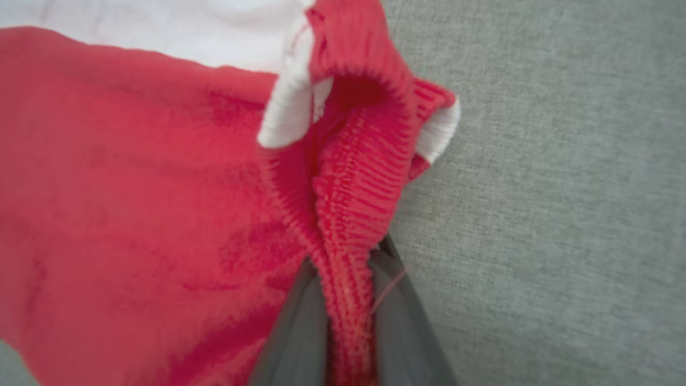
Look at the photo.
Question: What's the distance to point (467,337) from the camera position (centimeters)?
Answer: roughly 8.7 cm

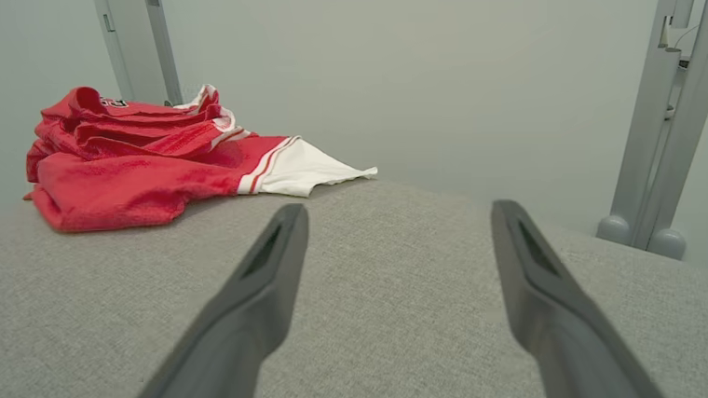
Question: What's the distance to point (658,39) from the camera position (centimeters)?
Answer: roughly 49.2 cm

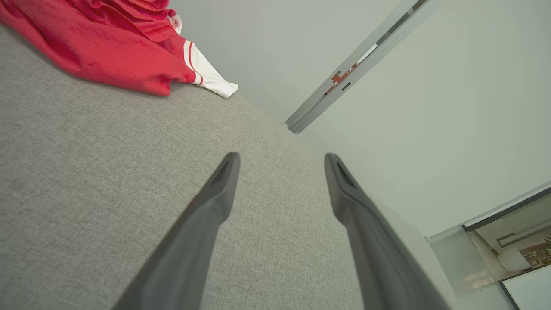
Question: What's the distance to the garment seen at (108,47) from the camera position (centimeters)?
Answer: roughly 22.0 cm

